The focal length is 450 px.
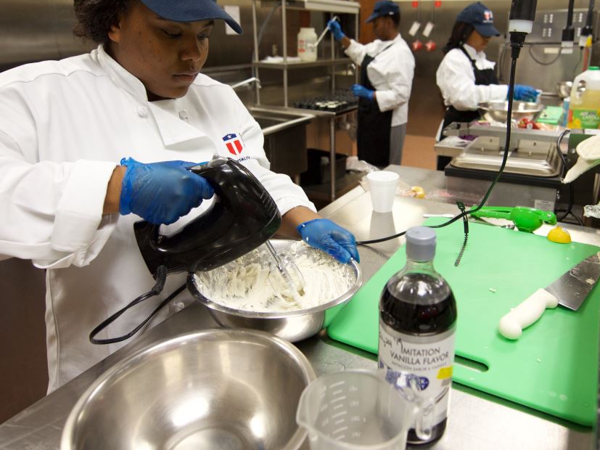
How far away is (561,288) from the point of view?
84cm

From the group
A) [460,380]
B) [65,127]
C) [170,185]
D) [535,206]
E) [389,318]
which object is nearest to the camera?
[389,318]

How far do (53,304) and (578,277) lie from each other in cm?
115

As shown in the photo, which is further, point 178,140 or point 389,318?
point 178,140

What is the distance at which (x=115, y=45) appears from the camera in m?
1.14

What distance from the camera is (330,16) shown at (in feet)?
14.5

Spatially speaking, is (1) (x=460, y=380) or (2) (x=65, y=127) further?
(2) (x=65, y=127)

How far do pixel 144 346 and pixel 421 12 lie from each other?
588cm

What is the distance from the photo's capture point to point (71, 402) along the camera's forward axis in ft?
2.57

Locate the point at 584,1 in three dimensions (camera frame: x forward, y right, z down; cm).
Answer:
(453, 329, -258)

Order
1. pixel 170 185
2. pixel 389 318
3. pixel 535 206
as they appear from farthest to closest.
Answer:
1. pixel 535 206
2. pixel 170 185
3. pixel 389 318

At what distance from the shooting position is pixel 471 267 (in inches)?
39.0

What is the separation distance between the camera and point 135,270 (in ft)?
3.70

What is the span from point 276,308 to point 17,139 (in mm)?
628

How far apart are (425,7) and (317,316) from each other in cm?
585

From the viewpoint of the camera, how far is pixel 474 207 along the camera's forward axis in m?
1.29

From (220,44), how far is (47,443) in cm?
377

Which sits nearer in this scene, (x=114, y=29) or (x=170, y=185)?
(x=170, y=185)

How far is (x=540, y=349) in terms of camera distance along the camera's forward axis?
737 mm

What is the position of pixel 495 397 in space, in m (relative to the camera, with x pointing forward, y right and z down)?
(0.68, 0.30, 0.26)

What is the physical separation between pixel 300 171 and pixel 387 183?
2.35 metres

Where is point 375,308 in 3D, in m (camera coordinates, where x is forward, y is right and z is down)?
(0.89, 0.16, 0.16)

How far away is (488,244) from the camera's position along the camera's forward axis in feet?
3.52
